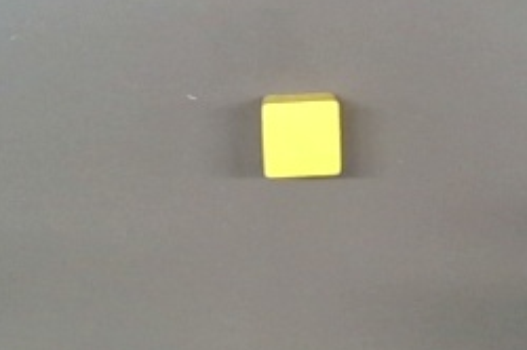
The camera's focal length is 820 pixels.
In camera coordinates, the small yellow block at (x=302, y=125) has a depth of 52.6 cm.
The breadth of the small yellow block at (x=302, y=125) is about 5.0 cm.
